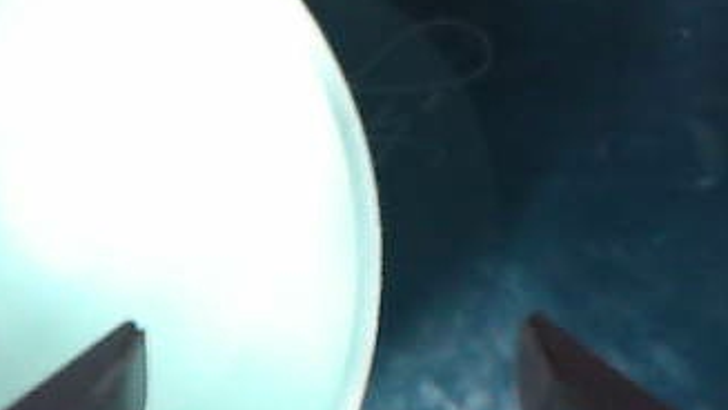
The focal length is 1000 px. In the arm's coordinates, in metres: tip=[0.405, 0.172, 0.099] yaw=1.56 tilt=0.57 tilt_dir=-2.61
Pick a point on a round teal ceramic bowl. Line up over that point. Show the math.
Round teal ceramic bowl: pixel (1, 103)
Where the gripper would land: (354, 345)
Offset right in the picture ≈ -0.083 m
Offset up in the picture ≈ 0.038 m
Picture right, in the arm's axes = (cos(yaw), sin(yaw)) = (cos(1.56), sin(1.56)) = (0.011, 1.000)
Picture up, in the arm's axes = (-sin(yaw), cos(yaw)) = (-1.000, 0.011)
Move = offset right * picture right + offset up * picture up = -0.083 * (0.011, 1.000) + 0.038 * (-1.000, 0.011) = (-0.039, -0.083) m
Target = tip + move = (0.405, 0.172) + (-0.039, -0.083) = (0.366, 0.089) m
Length of the move = sqrt((-0.039)^2 + (-0.083)^2) = 0.092 m
Lined up to begin with (within 0.02 m)? 0.092 >= 0.02, so no
